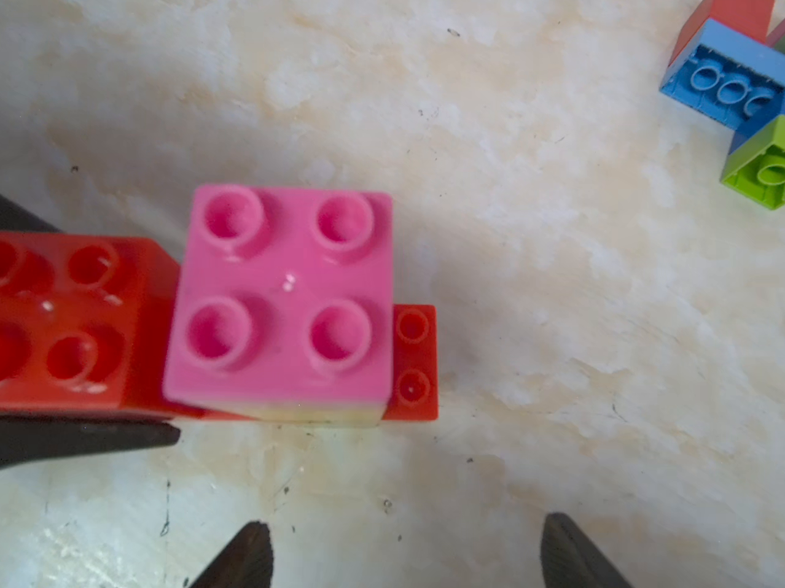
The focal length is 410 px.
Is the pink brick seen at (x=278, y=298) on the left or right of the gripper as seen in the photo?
My answer: left.
